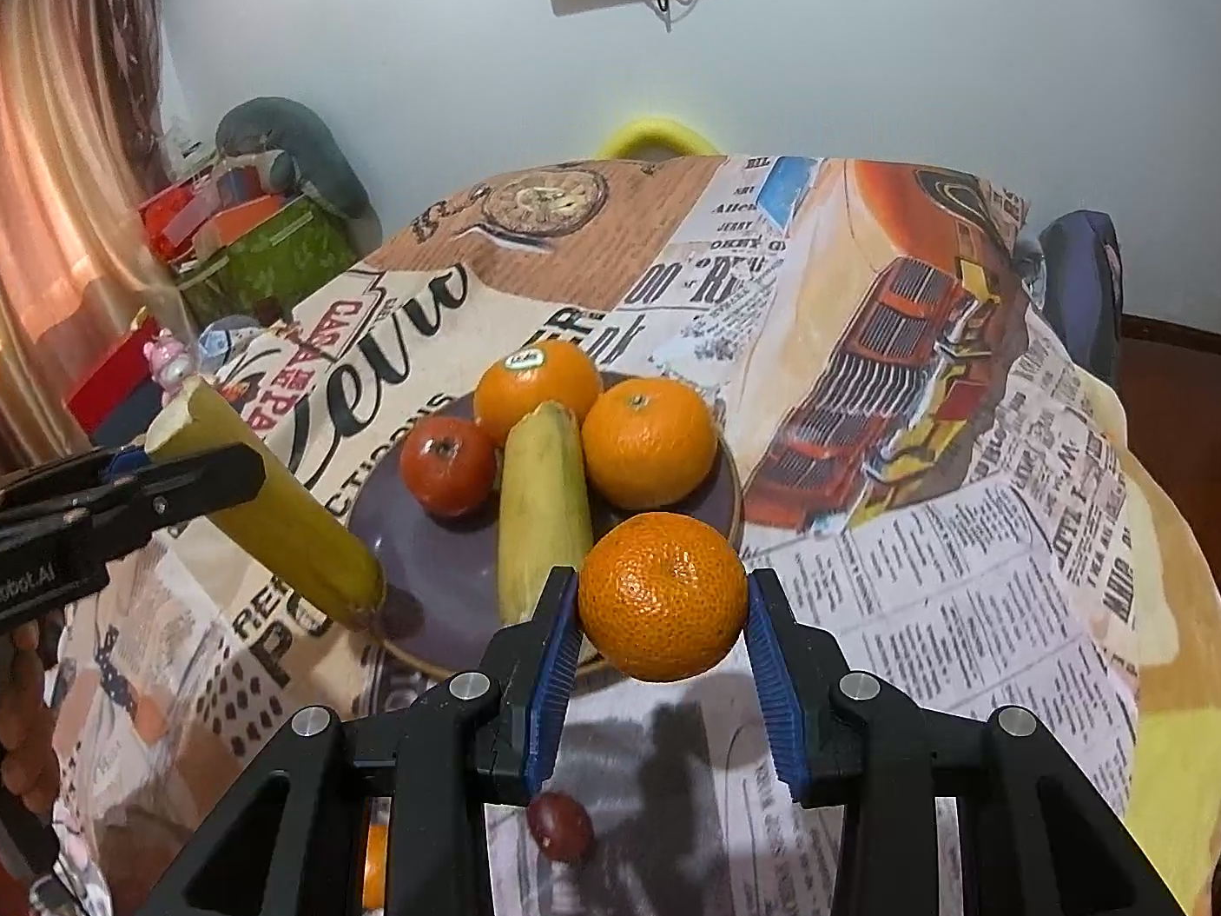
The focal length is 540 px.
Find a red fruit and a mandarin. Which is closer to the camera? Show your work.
Red fruit: pixel (445, 457), depth ~ 23.4 cm
Mandarin: pixel (662, 587), depth ~ 10.1 cm
Depths: 10.1 < 23.4
Answer: mandarin
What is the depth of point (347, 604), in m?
0.182
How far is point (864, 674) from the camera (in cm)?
7.7
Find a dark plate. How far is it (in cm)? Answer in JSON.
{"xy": [439, 567], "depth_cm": 23.7}
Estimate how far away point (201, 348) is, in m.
0.543
